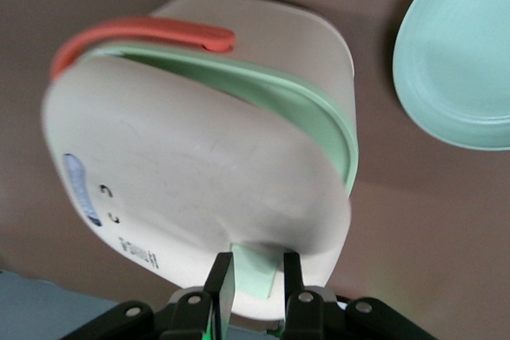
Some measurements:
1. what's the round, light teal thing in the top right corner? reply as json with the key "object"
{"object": "plate"}
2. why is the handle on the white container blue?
it's not blue, it's red-orange
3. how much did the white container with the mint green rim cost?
i can't tell its price from a photo.
4. The spot seen at column 257, row 266: lateral and vertical shift needed to align the TCP? Measure in mm. No need to be exact. Just the number. Positive means right and up.
[-2, -5]
